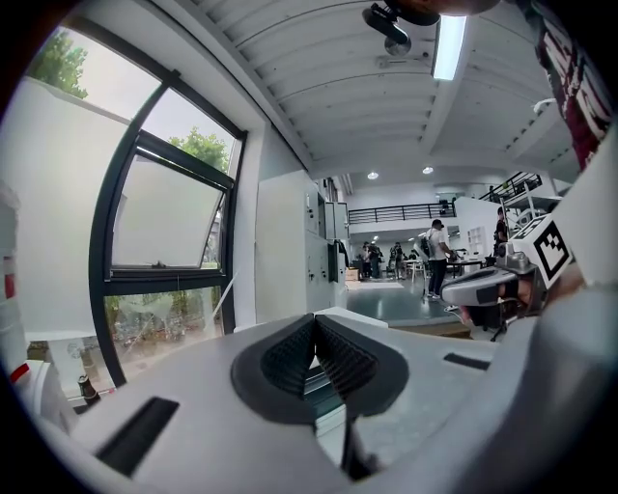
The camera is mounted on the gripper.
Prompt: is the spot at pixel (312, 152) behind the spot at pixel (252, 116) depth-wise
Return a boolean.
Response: true

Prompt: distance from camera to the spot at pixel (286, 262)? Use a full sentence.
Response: The spot at pixel (286, 262) is at a depth of 953mm.

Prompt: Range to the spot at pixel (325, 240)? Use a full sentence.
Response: From where the picture was taken, the spot at pixel (325, 240) is about 1433mm away.

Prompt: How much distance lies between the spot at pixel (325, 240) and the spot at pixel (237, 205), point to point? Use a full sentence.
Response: The direct distance between the spot at pixel (325, 240) and the spot at pixel (237, 205) works out to 894mm.

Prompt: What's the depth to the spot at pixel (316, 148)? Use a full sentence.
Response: From the viewpoint of this photo, the spot at pixel (316, 148) is 2031mm away.

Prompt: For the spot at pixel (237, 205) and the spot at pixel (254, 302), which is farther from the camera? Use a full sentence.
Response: Between the spot at pixel (237, 205) and the spot at pixel (254, 302), the object deeper in the scene is the spot at pixel (237, 205).

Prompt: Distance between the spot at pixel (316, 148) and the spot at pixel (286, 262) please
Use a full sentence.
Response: distance from the spot at pixel (316, 148) to the spot at pixel (286, 262) is roughly 1955mm

